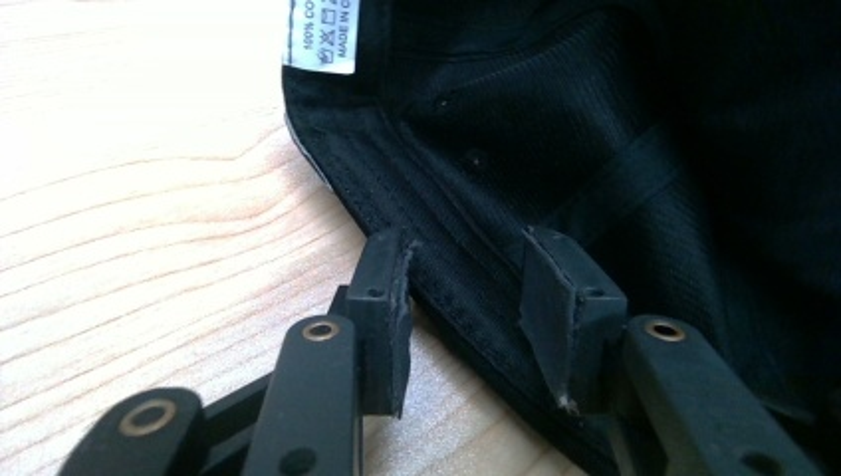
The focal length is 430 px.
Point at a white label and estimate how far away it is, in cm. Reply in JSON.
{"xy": [320, 50], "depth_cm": 11.8}
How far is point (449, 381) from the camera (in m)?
0.109
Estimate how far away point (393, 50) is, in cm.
12.7
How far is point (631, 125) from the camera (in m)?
0.099
